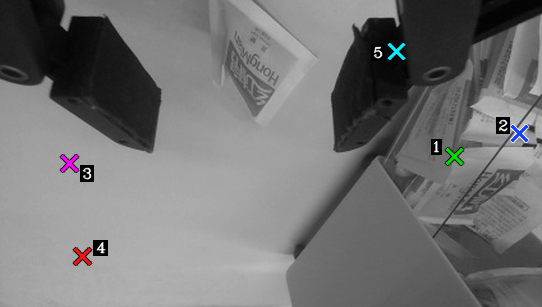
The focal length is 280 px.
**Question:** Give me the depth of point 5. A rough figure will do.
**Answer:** 7 centimeters

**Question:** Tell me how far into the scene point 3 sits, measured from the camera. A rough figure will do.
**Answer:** 17 centimeters

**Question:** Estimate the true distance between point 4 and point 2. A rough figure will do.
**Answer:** 32 centimeters

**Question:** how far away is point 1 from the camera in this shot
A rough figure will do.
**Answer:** 14 centimeters

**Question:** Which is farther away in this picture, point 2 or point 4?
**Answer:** point 4

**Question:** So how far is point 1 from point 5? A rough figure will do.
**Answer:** 10 centimeters

